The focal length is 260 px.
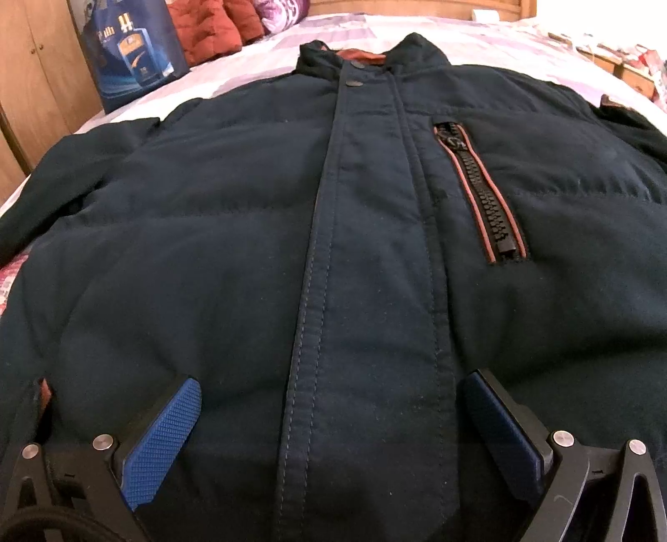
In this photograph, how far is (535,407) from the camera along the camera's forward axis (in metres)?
0.08

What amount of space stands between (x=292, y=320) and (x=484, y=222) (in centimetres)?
11.2

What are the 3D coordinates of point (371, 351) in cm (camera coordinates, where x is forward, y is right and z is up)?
(9.9, 1.5, -2.8)

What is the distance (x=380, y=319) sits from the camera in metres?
0.11

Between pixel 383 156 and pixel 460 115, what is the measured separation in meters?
0.11

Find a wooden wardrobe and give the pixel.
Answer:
[37,70]

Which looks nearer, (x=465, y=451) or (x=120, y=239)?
(x=465, y=451)

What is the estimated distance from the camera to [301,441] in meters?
0.08

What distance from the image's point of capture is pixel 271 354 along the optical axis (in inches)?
3.99

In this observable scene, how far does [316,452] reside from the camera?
0.08 metres

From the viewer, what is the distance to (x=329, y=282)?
4.51 inches

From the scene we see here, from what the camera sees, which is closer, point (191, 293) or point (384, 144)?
point (191, 293)

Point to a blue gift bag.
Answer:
(129,45)

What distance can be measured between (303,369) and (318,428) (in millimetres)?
23

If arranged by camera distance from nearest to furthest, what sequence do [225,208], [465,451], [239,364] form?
[465,451] < [239,364] < [225,208]

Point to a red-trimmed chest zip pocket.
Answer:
(483, 195)

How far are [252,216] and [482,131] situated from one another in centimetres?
19.3

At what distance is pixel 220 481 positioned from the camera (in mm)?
71

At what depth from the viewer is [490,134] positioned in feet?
0.54

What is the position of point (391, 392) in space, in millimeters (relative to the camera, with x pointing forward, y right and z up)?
(91, 23, -43)

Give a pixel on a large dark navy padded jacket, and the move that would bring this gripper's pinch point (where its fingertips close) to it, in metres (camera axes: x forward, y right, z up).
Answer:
(234, 233), offset (0.005, -0.053, 0.059)
